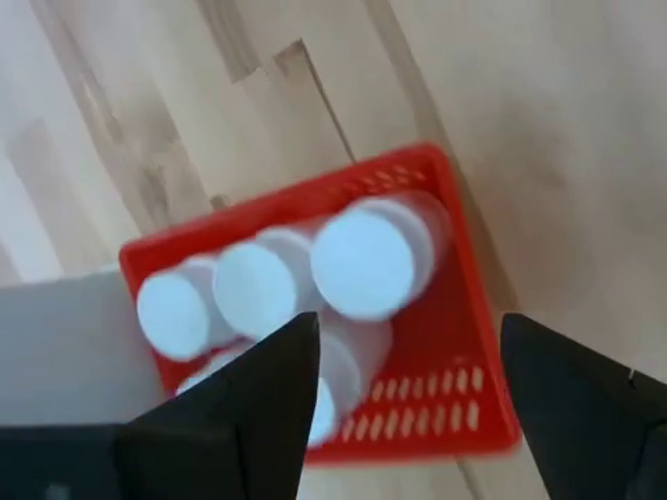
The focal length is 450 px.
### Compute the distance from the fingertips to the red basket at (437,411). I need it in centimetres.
Approximately 9.6 cm.

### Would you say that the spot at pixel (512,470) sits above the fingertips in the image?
No.

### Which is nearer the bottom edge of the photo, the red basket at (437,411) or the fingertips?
The red basket at (437,411).

